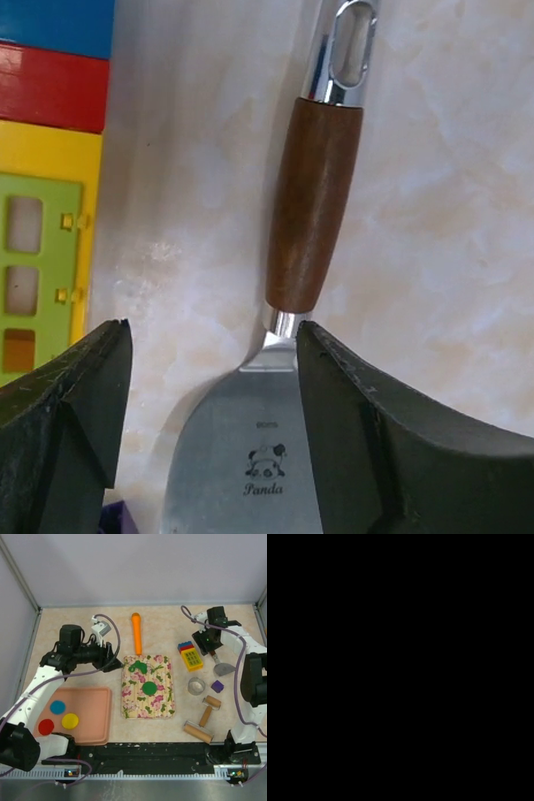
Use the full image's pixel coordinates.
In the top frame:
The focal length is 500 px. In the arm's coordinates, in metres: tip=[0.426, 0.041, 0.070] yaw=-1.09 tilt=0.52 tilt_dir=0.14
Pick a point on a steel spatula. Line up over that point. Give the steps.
Steel spatula: at (248, 443)
Spot straight below the gripper: (188, 264)
Gap right in the image ~ 0.024 m
Gap up in the image ~ -0.084 m
Image right, in the arm's axes = (cos(yaw), sin(yaw)) = (cos(-1.09), sin(-1.09)) = (0.462, -0.887)
Image up, in the arm's axes = (-sin(yaw), cos(yaw)) = (0.887, 0.462)
Move = gap right * image right + gap up * image up = 0.024 * (0.462, -0.887) + (-0.084) * (0.887, 0.462) = (-0.063, -0.060) m
New position = tip + move = (0.426, 0.041) + (-0.063, -0.060) = (0.363, -0.019) m
Distance to move = sqrt((-0.063)**2 + (-0.060)**2) = 0.087 m
Already lined up (within 0.02 m)? 0.087 >= 0.02, so no
